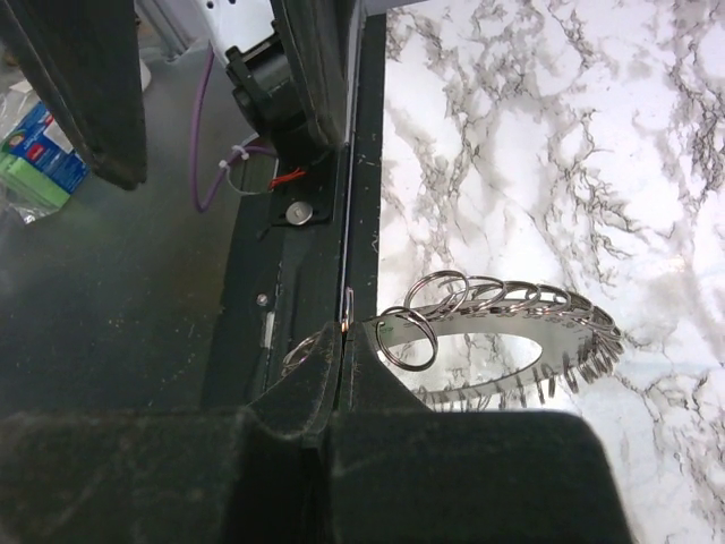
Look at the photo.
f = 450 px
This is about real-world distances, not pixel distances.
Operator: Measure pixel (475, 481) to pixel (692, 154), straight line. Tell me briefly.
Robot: Straight line: 48.4 cm.
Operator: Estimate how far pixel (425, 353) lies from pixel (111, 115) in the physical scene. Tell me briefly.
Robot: Best guess: 31.4 cm.
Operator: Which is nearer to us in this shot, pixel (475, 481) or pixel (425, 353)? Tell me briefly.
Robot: I'd say pixel (475, 481).
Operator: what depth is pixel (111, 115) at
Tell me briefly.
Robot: Approximately 9.2 cm.
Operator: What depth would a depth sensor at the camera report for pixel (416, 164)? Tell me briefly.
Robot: I'd say 47.2 cm.
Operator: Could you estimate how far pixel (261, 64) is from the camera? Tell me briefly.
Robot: Approximately 37.9 cm.
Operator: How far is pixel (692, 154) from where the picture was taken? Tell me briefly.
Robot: Somewhere near 39.9 cm.
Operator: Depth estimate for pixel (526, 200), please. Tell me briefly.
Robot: It's about 42.0 cm away.
